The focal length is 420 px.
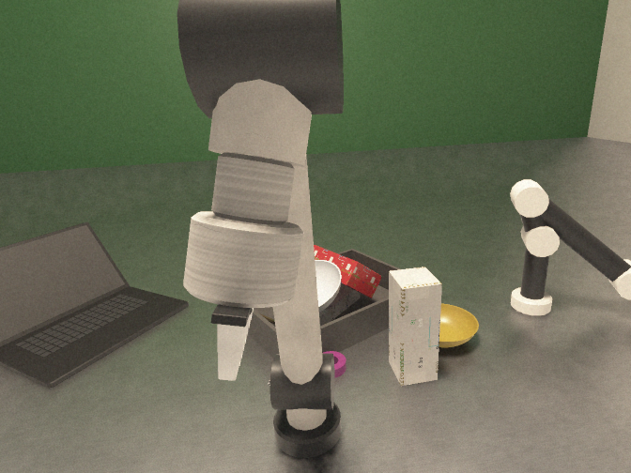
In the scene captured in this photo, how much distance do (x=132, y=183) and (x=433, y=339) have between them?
2.48m

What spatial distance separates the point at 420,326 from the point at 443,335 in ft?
0.68

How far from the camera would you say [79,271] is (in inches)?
45.81

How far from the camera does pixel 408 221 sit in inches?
66.51

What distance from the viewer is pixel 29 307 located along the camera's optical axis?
1.05 metres

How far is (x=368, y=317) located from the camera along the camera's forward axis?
909mm

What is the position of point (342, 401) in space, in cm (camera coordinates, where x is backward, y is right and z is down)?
(-74.5, 4.9, 29.5)

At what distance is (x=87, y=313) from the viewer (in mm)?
1094

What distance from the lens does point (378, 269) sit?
1144 millimetres

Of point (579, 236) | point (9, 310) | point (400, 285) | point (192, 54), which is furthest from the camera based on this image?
point (9, 310)

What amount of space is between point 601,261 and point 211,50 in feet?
3.20

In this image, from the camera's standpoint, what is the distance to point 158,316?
105.7 cm

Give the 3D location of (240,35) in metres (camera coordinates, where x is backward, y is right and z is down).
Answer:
(-0.236, -0.041, -0.112)

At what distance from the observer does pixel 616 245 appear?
1329 millimetres

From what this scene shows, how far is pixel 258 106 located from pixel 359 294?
88.6 centimetres

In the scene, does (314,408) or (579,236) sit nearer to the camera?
(314,408)

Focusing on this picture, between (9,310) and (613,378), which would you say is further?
(9,310)
